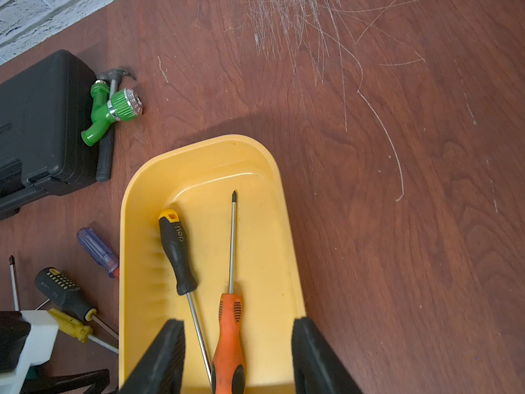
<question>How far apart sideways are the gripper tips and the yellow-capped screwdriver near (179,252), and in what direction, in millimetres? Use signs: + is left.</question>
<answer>+67</answer>
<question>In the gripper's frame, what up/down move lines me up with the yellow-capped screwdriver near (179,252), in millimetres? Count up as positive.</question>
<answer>-106</answer>
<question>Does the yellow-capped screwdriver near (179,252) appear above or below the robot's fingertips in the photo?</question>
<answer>above</answer>
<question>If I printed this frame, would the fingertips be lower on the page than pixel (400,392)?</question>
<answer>no</answer>
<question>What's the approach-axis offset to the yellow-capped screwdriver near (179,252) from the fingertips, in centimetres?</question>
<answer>16.5</answer>
